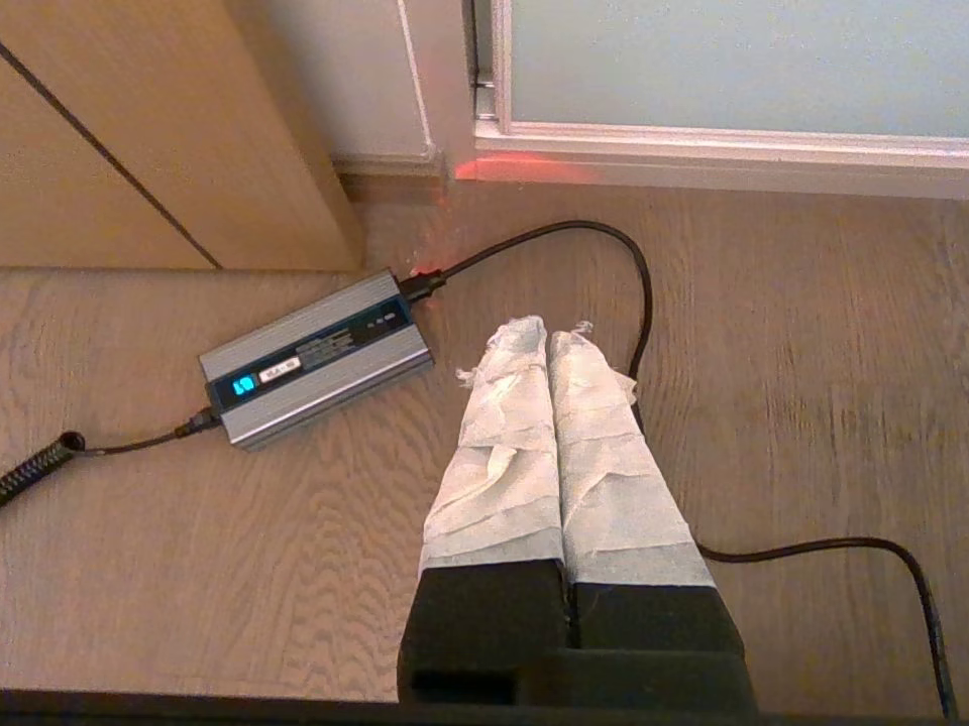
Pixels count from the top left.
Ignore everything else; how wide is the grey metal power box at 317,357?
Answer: 4 inches
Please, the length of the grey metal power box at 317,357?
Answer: 9 inches
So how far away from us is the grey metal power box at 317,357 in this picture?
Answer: 27 inches
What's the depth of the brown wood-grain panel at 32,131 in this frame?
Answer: 20 inches
